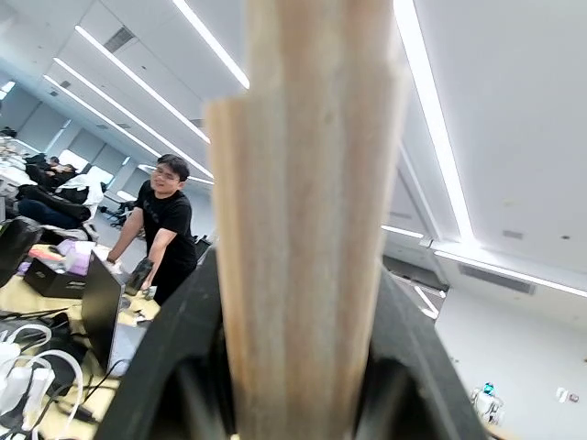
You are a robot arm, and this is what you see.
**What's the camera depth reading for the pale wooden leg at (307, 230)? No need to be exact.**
About 5 centimeters.

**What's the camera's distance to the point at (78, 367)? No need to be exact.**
About 66 centimeters.

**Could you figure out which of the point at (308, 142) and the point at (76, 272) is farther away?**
The point at (76, 272).

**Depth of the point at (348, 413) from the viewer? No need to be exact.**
About 6 centimeters.

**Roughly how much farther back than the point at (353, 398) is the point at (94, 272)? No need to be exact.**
About 79 centimeters.

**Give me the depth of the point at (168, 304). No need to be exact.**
About 6 centimeters.

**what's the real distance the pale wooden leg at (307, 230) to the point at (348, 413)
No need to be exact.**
About 4 centimeters.

